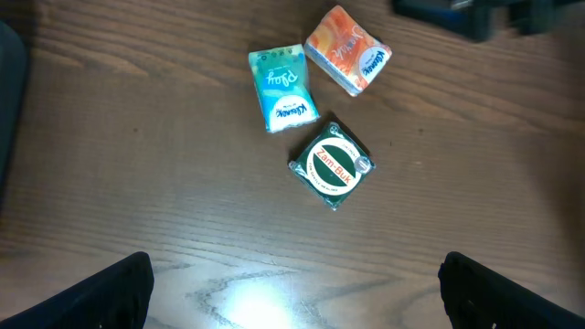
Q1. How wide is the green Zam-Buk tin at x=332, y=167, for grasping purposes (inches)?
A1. 2.4 in.

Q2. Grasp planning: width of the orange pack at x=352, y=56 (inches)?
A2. 2.9 in.

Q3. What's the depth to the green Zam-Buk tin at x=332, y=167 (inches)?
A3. 11.4 in.

